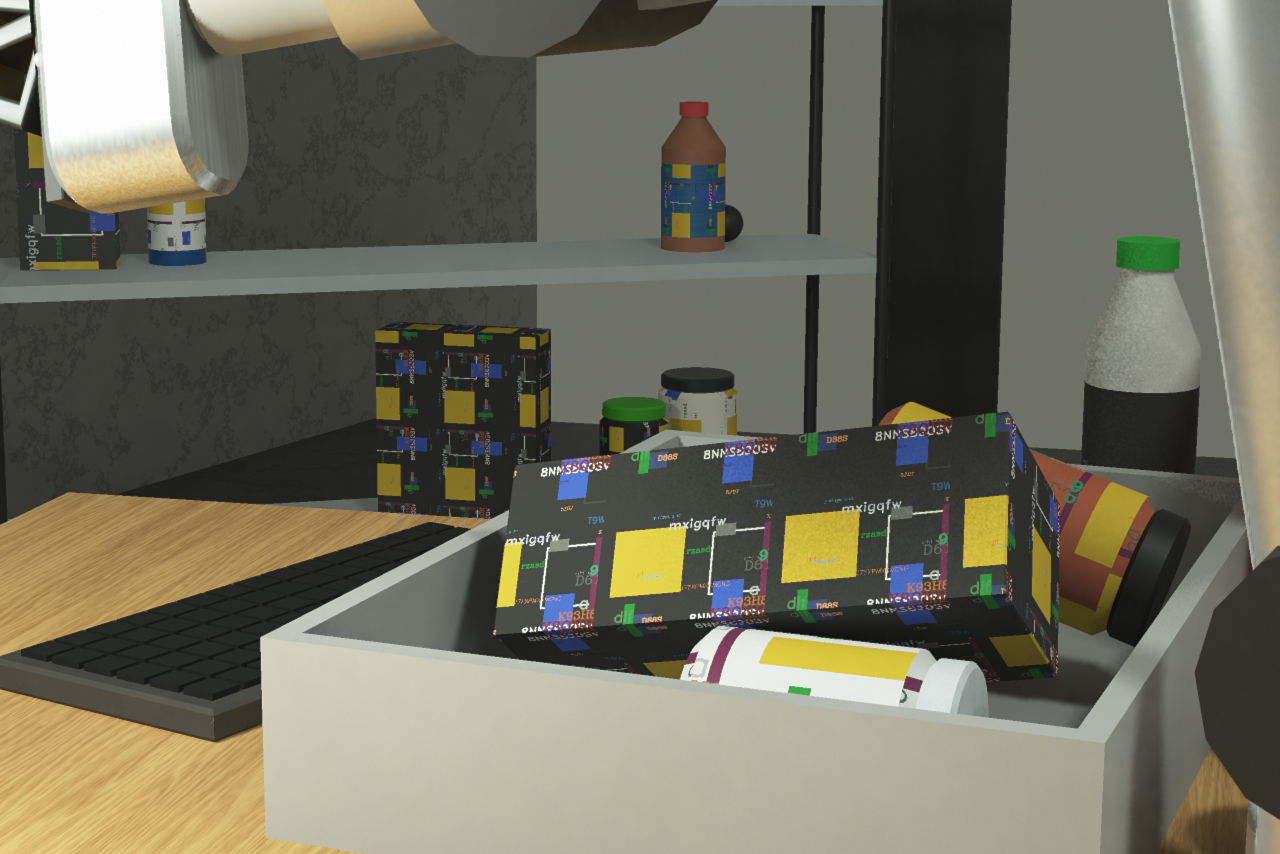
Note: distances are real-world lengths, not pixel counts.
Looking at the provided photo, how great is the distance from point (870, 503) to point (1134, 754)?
15.5 centimetres

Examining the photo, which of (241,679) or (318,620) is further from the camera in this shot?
(241,679)

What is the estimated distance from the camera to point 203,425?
530.0 cm

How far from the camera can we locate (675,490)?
966mm

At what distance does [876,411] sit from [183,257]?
716 millimetres

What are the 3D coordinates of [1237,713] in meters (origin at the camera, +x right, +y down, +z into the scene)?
(0.142, 0.068, 0.589)

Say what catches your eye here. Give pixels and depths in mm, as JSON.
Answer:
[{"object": "box", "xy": [789, 548], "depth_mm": 934}]

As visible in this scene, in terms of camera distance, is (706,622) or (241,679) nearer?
(706,622)

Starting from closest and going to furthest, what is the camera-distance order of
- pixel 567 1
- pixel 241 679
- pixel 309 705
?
pixel 567 1 < pixel 309 705 < pixel 241 679

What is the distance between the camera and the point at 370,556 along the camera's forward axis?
4.008ft

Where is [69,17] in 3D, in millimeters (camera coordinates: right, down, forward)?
(-171, -122, 740)

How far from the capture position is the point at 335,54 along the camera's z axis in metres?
5.581

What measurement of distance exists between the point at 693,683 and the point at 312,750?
14.6 cm

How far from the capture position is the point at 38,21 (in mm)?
746

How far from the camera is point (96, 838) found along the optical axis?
0.890 meters

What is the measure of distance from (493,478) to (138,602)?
1.304 meters

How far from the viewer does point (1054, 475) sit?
1.019m

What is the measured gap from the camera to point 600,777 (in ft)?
2.745
